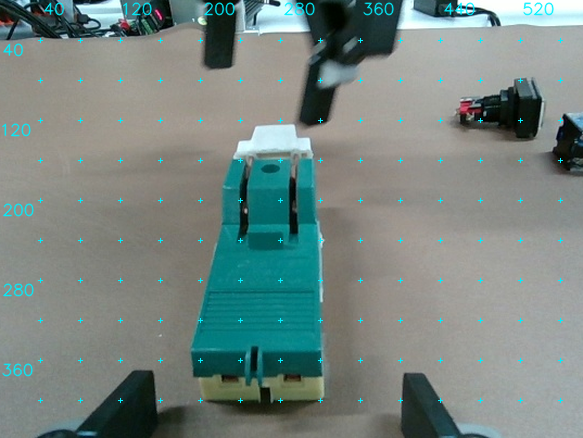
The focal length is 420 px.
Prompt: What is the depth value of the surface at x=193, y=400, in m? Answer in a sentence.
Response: The camera is 0.151 metres from the surface at x=193, y=400.

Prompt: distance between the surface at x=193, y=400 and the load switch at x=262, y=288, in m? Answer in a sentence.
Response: I get 0.048 metres.

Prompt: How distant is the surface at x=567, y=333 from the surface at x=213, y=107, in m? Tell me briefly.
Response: Somewhere around 0.339 metres.

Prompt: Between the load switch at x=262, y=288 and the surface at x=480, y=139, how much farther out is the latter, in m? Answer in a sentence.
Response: The surface at x=480, y=139 sits 0.172 metres further back.

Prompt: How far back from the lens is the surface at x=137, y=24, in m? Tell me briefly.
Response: Somewhere near 0.697 metres.

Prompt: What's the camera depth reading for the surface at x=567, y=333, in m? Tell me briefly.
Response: Maybe 0.169 metres.

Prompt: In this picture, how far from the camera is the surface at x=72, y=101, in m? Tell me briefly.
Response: Roughly 0.431 metres.

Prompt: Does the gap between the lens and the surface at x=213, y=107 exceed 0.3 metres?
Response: yes

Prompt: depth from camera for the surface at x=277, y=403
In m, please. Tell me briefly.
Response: Roughly 0.149 metres.

